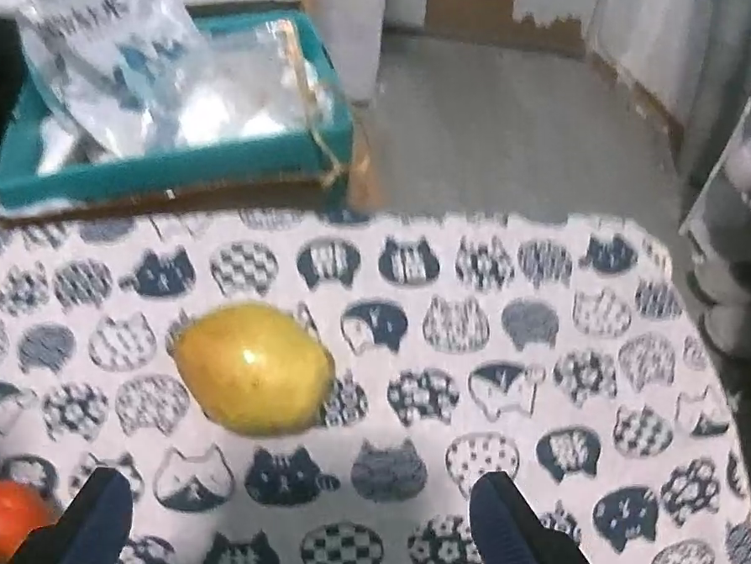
In a horizontally flipped copy of this image, which side of the orange seen at [9, 515] would the yellow fruit seen at [253, 379] be on, left or right?
left

Which side of the yellow fruit seen at [253, 379], left or right in the camera view, faces away from the orange seen at [9, 515]?
right

